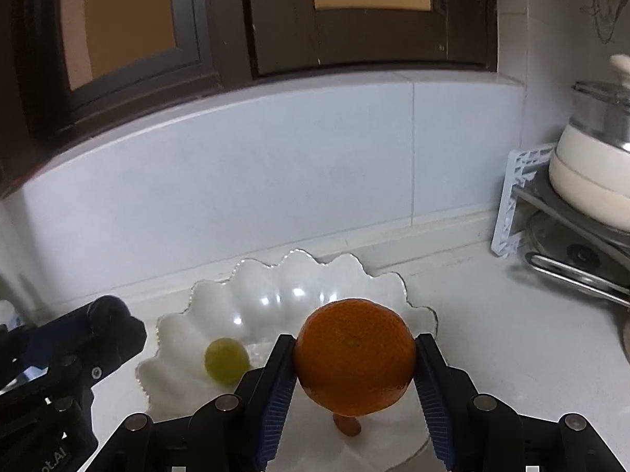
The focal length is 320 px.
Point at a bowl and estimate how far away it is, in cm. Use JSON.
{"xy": [325, 469], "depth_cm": 22.2}
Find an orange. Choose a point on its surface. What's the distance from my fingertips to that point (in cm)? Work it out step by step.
Where the fingertips would meet: at (357, 344), depth ≈ 12.9 cm
Orange: at (354, 347), depth ≈ 10.1 cm
Forward = object depth − fingertip depth = 10.1 − 12.9 = -2.8 cm
Right of the fingertips ≈ -0.1 cm
Down from the fingertips ≈ -0.7 cm
Straight-line distance = √(forward² + right² + down²) = √((-2.8)² + (-0.1)² + (-0.7)²) = 2.9 cm
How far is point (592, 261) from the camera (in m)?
0.373
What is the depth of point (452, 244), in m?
0.467
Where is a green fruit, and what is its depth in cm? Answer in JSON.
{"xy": [227, 358], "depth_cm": 28.2}
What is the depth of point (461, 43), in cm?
36.6
